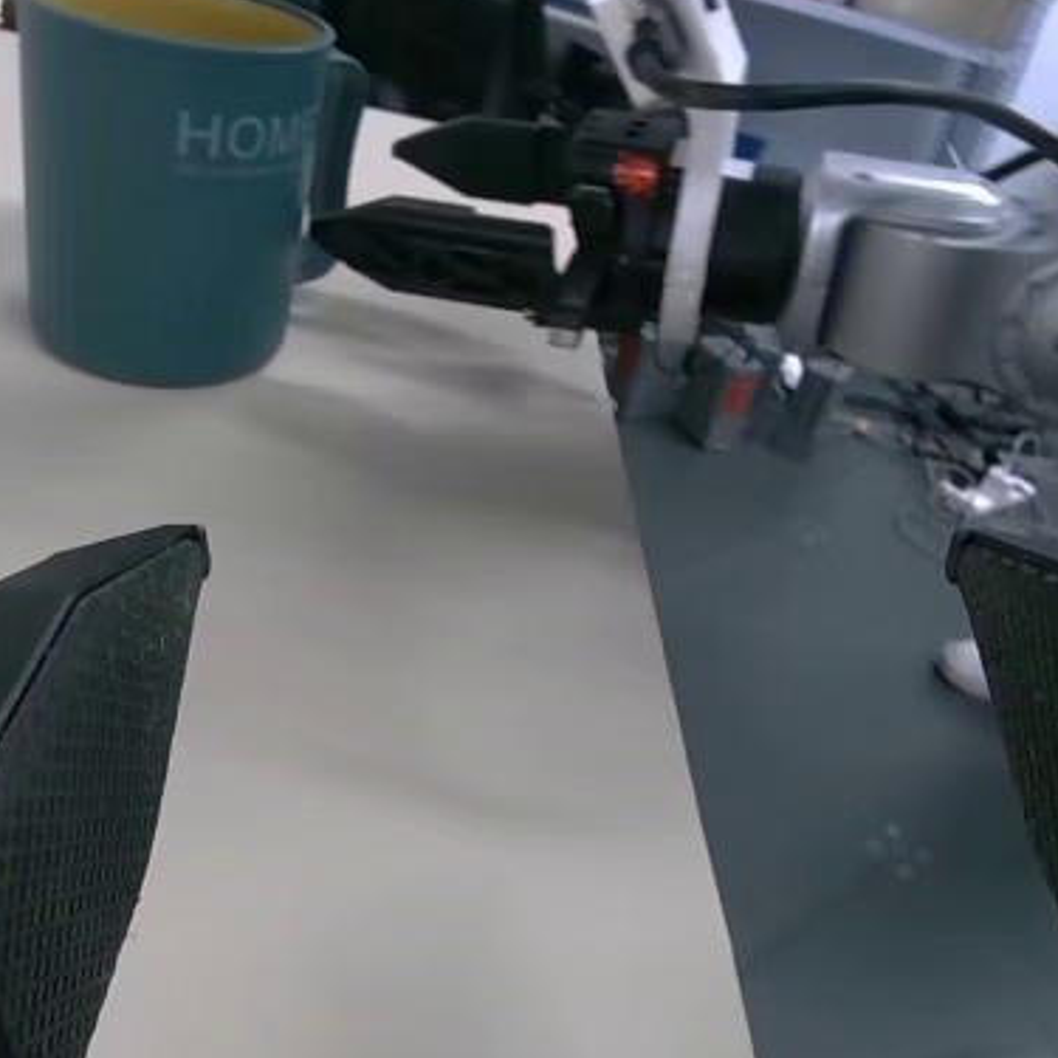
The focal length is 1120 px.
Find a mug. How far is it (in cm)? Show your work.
Pixel: (159, 167)
Edges: (23, 179), (311, 179)
Size in pixels = 311 - 23 = 288 px
Real size ≈ 7.7 cm
Depth = focal length * real size / size in pixels = 1120 * 7.7 / 288 = 29.9 cm
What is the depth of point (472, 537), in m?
0.285
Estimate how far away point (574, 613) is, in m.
0.268
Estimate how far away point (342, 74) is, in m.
0.352
